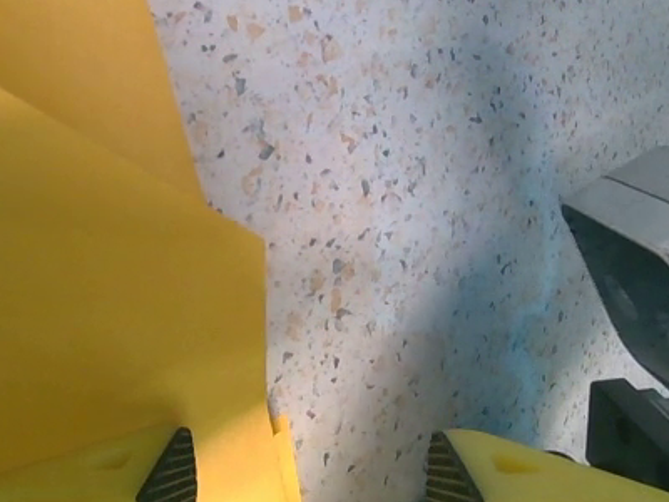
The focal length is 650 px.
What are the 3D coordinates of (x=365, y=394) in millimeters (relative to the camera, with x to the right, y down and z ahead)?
(6, 29, 135)

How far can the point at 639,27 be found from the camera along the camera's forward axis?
22.2 cm

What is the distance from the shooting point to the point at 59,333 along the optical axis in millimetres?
81

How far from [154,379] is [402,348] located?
0.064 meters

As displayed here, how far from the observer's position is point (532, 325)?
0.624 feet

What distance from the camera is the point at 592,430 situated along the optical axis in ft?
0.559

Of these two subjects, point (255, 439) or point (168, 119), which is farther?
point (255, 439)

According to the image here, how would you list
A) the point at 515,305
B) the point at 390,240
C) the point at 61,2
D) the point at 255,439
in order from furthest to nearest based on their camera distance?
the point at 515,305 > the point at 390,240 > the point at 255,439 > the point at 61,2

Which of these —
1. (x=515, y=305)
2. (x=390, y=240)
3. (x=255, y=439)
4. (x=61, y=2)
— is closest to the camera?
(x=61, y=2)

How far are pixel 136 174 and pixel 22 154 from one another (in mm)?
16

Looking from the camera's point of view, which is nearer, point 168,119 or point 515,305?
point 168,119

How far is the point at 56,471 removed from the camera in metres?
0.074

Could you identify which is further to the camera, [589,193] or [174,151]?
[589,193]

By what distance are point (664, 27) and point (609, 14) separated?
0.055 meters

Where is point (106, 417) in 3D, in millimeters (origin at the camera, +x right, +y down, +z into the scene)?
(-31, 23, 88)

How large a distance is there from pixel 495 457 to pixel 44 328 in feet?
0.188

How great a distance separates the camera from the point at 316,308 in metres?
0.120

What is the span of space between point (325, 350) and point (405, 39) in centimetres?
6.3

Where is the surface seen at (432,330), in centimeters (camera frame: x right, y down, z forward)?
(2.2, 1.8, 15.0)

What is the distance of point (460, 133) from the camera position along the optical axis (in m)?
0.147

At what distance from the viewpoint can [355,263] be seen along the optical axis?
12.6 cm

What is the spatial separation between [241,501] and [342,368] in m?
0.031

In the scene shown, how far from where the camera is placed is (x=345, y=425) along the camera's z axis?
0.131 meters
